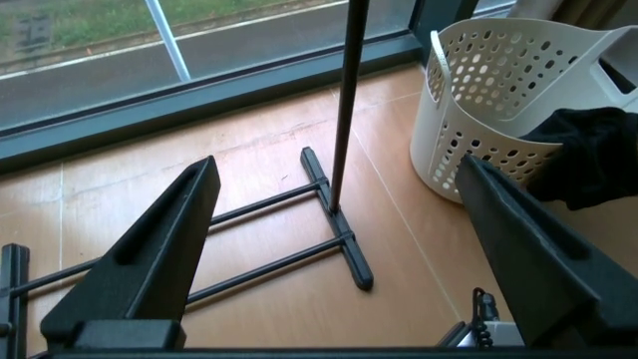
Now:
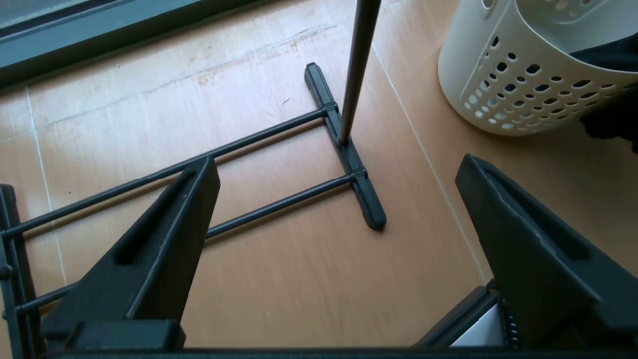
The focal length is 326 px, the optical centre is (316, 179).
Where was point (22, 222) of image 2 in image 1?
[30, 281]
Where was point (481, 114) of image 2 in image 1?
[448, 185]
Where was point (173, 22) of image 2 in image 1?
[195, 116]
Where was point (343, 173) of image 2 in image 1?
[333, 236]
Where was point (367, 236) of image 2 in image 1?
[356, 295]
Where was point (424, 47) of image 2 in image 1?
[397, 137]
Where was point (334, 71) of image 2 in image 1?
[325, 155]
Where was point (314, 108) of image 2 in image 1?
[308, 182]
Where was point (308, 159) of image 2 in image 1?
[303, 225]
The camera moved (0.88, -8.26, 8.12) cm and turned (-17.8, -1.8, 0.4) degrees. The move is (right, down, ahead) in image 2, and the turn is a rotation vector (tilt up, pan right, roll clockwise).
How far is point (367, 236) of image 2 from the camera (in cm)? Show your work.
Match in image 1: (356, 295)
Lens distortion: small
Corrected for the turn = (356, 295) rotated by (17.8, 1.8, -0.4) degrees = (364, 189)
Parallax in y = 189 - 236 = -47 px
Pixels from centre = 189 - 179 = 10 px
Depth = (focal length · move down - pixels from centre · move ahead) / parallax = (326 · (-8.26) - 10 · 8.12) / (-47) = (-2692.76 - 81.2) / (-47) = -2773.96 / (-47) = 59.0 cm
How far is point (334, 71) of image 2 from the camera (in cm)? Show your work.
Match in image 1: (325, 155)
Lens distortion: small
Corrected for the turn = (325, 155) rotated by (17.8, 1.8, -0.4) degrees = (336, 47)
Parallax in y = 47 - 71 = -24 px
Pixels from centre = 47 - 179 = -132 px
Depth = (focal length · move down - pixels from centre · move ahead) / parallax = (326 · (-8.26) - (-132) · 8.12) / (-24) = (-2692.76 - (-1071.84)) / (-24) = -1620.92 / (-24) = 67.5 cm
